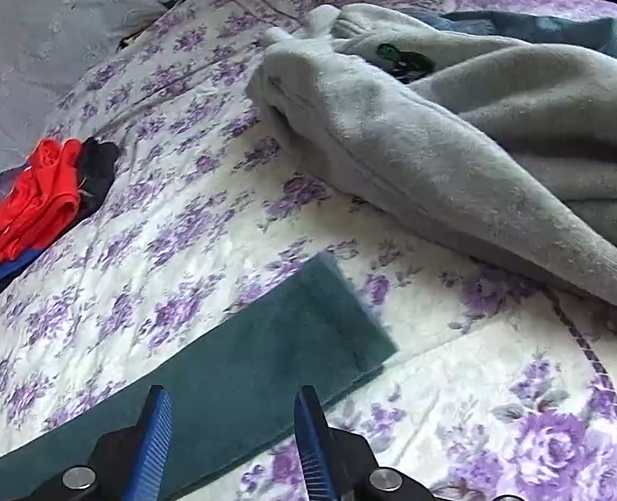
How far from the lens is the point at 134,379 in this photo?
241mm

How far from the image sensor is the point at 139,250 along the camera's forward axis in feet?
1.173

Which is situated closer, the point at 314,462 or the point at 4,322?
the point at 314,462

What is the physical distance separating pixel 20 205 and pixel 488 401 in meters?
0.595

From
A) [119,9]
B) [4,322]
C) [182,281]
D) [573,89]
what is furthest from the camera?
[119,9]

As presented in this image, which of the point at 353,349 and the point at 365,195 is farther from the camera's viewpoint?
the point at 365,195

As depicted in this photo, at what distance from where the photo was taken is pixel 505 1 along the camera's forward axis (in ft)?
1.208

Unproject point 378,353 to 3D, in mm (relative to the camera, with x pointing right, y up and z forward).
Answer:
(29, -41, 168)

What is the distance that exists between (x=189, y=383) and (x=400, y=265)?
0.384 ft

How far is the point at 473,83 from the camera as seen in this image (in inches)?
7.37

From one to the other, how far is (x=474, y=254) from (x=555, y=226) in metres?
0.055

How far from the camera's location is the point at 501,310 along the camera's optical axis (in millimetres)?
162

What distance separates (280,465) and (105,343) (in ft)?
0.620

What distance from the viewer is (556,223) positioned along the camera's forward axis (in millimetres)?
132

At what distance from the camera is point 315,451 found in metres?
0.087

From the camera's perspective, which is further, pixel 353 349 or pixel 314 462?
pixel 353 349

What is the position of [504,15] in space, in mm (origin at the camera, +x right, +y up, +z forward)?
(162, 186, 278)

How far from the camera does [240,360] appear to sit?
0.634 ft

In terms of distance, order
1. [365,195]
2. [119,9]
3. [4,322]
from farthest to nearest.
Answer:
[119,9] > [4,322] > [365,195]

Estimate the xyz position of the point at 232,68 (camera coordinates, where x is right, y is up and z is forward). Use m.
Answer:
(-0.101, 0.265, 0.579)

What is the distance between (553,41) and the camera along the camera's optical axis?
22.6cm

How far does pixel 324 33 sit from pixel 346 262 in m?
0.227

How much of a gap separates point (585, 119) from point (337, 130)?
0.421 ft
